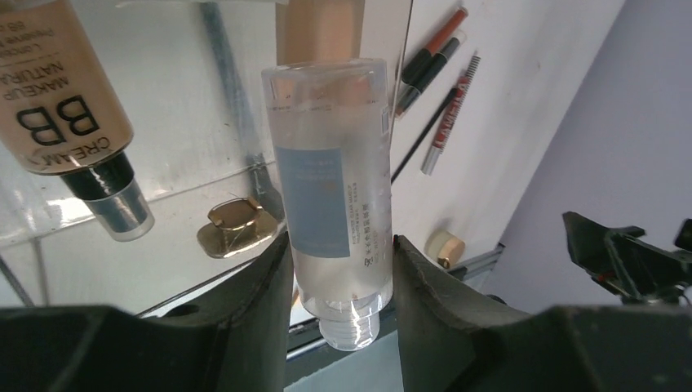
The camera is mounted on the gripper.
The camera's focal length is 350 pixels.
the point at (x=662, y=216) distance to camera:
714mm
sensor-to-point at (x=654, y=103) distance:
709mm
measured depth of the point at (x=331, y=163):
108mm
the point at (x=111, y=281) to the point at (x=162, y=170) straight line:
97mm
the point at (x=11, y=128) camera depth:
102mm
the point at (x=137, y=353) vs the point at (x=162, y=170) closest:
the point at (x=137, y=353)
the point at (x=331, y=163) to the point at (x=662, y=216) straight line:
891mm
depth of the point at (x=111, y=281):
266mm
